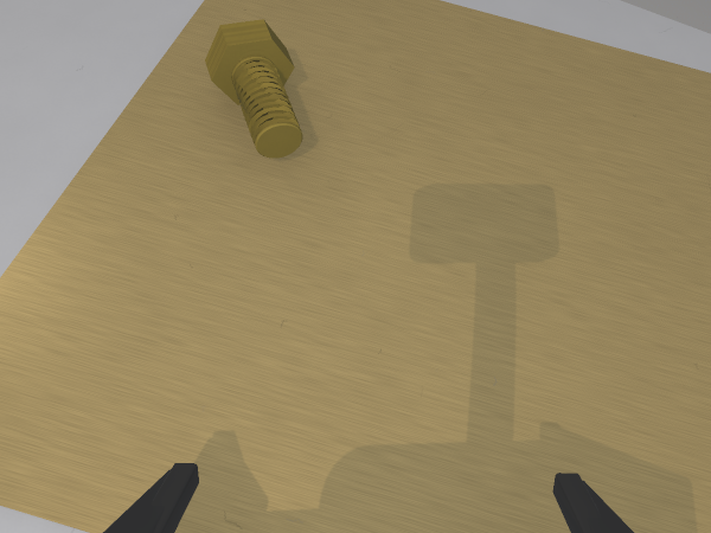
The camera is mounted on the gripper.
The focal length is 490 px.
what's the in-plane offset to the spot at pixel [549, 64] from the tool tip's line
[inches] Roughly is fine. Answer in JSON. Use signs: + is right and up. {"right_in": 4, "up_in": 5}
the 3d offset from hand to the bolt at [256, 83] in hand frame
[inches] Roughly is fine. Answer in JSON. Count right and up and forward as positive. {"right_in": -2, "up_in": 4, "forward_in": 4}
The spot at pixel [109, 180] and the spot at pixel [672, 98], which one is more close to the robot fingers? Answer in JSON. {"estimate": "spot at pixel [109, 180]"}
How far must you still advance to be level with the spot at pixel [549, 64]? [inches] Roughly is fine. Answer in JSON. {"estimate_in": 7}
